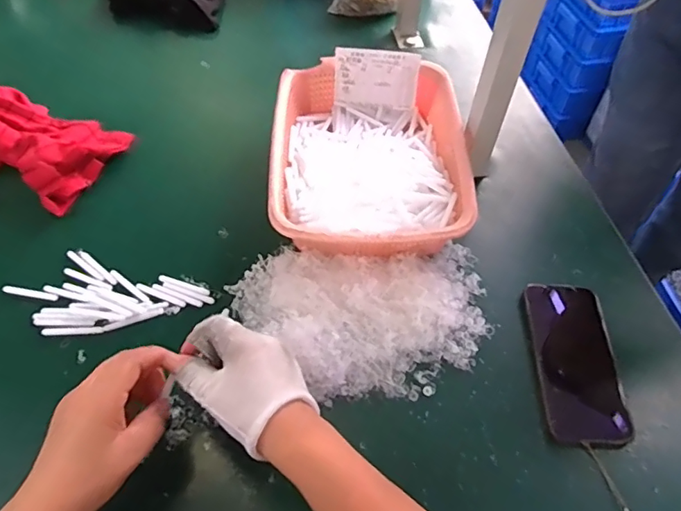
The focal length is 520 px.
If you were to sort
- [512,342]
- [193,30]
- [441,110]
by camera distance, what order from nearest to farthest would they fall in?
[512,342] < [441,110] < [193,30]

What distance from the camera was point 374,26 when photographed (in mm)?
876

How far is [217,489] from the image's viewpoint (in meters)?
0.454

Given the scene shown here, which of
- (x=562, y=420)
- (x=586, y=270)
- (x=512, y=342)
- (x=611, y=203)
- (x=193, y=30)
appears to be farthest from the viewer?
(x=611, y=203)

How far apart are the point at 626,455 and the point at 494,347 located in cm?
14.5

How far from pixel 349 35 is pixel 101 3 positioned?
42.2cm

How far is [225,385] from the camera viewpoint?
0.389 metres

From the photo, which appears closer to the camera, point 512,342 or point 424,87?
point 512,342

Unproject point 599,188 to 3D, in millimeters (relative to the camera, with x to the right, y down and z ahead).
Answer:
(474, -123, 942)

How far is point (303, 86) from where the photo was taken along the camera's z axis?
679 mm

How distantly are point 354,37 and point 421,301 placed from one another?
54.2 centimetres

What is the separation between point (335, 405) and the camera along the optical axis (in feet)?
1.596

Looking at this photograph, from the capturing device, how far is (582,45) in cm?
149.0

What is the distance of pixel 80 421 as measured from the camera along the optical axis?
0.373 m

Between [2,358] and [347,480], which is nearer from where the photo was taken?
[347,480]

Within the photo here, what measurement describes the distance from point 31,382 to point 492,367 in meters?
0.444

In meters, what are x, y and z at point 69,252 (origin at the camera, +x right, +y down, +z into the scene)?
(-0.296, -0.004, 0.568)

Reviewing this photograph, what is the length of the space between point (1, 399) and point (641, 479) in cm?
58.4

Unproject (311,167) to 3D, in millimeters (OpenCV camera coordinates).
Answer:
(-34, -102, 599)

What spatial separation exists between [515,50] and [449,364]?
1.045ft

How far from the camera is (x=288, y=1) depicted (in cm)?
92.4

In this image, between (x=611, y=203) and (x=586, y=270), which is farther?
(x=611, y=203)

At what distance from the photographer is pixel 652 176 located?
0.896 metres
